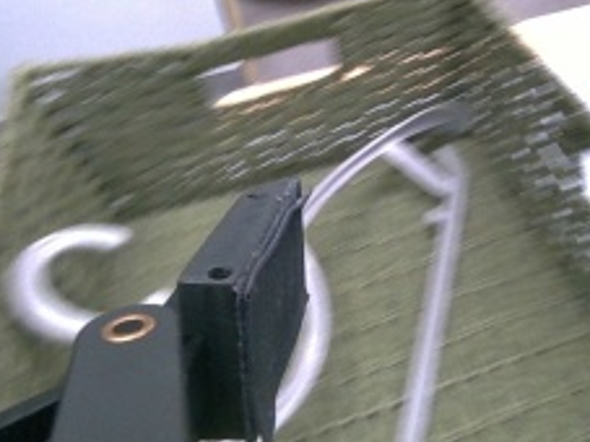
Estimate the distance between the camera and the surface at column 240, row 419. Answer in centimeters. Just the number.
7.9

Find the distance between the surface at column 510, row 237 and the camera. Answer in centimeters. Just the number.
32.1

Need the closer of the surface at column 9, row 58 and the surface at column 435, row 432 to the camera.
surface at column 435, row 432

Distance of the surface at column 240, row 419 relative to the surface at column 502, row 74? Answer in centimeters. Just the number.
27.4

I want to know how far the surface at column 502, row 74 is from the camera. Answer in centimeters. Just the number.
29.8

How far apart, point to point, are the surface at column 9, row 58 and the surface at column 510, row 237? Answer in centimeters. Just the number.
134.0

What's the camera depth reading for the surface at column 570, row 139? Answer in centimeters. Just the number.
24.6

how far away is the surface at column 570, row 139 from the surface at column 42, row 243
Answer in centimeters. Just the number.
24.4

